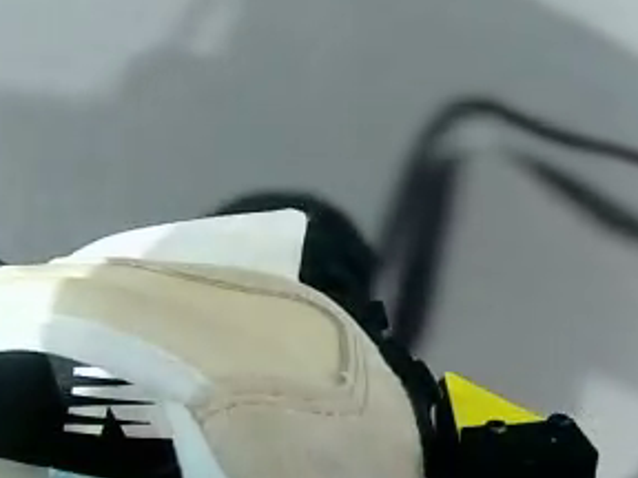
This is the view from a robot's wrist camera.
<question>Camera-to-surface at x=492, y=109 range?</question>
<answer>183 mm</answer>
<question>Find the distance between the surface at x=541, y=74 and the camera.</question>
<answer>186 mm</answer>
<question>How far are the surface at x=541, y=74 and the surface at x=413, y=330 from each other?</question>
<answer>129 mm</answer>
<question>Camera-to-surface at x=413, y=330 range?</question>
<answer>180 mm</answer>
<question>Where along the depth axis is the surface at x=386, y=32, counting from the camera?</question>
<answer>177 mm</answer>
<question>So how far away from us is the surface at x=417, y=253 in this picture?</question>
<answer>180 mm</answer>
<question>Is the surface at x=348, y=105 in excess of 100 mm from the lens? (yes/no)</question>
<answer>Yes</answer>
